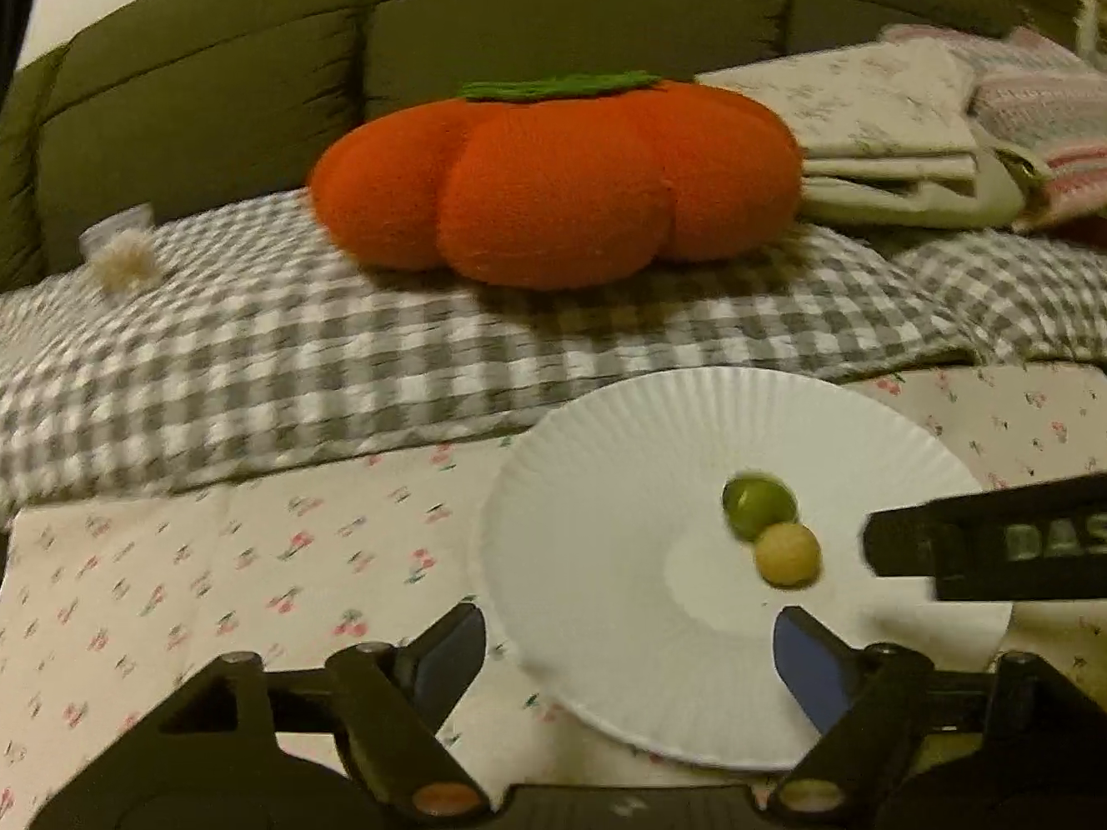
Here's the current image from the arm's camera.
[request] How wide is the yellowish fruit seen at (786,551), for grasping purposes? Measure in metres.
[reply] 0.028 metres
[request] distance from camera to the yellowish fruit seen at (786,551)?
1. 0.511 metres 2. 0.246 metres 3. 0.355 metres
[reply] 2.
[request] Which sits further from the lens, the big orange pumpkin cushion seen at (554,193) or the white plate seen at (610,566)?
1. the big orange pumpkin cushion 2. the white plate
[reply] 1.
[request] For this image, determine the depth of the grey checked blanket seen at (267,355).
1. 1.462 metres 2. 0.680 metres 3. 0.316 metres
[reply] 3.
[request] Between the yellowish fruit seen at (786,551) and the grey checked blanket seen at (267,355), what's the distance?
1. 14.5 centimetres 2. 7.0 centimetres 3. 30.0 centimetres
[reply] 3.
